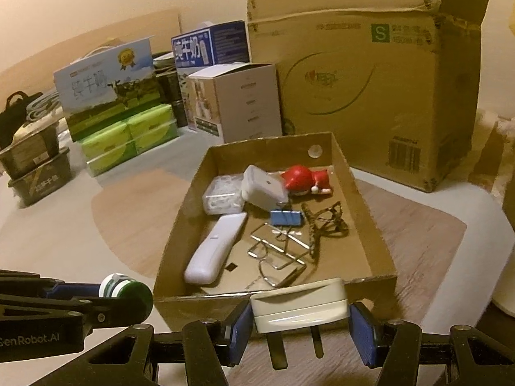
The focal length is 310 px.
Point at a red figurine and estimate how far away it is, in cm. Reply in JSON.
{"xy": [306, 179], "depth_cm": 43.3}
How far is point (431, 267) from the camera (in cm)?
32.6
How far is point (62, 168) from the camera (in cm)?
60.9
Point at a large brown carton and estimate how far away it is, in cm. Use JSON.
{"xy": [363, 87], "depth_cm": 41.9}
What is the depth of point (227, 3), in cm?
127.1
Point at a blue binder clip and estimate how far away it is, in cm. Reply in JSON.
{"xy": [287, 217], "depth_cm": 39.6}
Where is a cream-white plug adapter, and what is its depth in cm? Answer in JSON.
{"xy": [300, 307], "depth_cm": 12.7}
